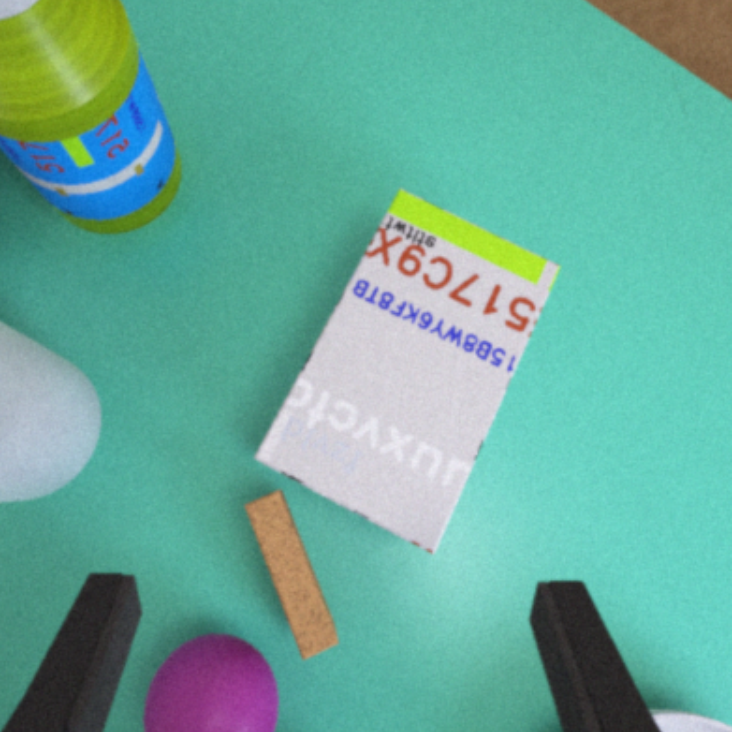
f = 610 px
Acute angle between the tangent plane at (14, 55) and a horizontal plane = 55°
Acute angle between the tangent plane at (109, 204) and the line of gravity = 0°
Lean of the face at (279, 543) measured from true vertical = 90°
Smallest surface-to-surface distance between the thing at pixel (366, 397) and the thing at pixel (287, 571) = 0.5 centimetres
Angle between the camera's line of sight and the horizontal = 78°
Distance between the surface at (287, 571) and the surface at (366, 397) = 6.3 centimetres
